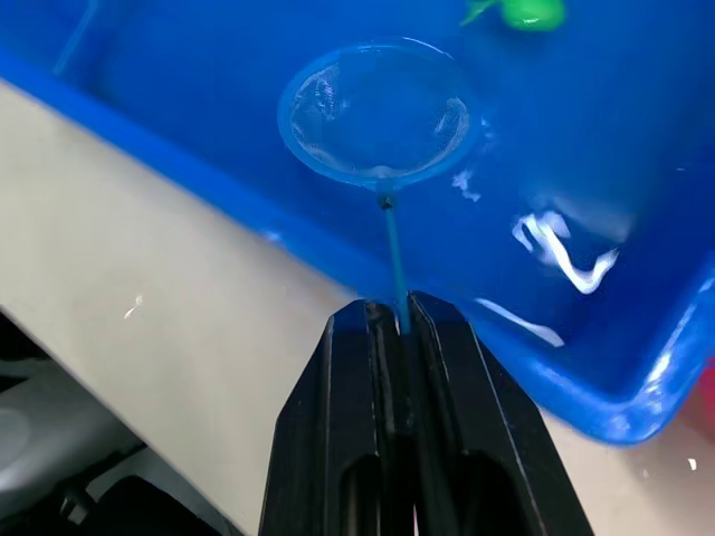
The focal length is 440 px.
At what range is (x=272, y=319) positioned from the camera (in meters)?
0.209

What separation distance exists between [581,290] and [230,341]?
157mm

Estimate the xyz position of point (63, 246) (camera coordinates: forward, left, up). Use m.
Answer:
(0.253, 0.171, 0.011)

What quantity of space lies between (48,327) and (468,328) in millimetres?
262

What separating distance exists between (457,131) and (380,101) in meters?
0.034

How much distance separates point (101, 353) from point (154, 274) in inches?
2.08

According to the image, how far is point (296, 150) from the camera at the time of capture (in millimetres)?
151

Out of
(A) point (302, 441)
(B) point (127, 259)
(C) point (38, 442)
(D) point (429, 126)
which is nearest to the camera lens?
(A) point (302, 441)

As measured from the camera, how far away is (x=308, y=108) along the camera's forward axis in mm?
171

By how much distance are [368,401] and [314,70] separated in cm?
14.7

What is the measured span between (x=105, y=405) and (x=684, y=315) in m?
0.252

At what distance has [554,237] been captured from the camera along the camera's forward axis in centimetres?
16.4

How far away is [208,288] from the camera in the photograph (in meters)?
0.222

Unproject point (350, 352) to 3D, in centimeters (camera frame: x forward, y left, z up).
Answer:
(6.9, 0.1, -1.4)

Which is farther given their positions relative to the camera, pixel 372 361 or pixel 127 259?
pixel 127 259

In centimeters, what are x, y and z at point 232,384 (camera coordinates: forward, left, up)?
(21.1, 6.0, -5.8)

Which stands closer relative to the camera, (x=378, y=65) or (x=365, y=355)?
(x=365, y=355)

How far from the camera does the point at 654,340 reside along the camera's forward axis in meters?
0.102

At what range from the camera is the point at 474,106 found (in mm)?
183

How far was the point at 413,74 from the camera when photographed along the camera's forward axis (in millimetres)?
171

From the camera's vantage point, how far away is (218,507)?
204 millimetres

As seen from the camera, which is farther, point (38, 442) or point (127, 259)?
point (38, 442)

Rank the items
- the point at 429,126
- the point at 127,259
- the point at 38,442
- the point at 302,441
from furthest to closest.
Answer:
the point at 38,442
the point at 127,259
the point at 429,126
the point at 302,441
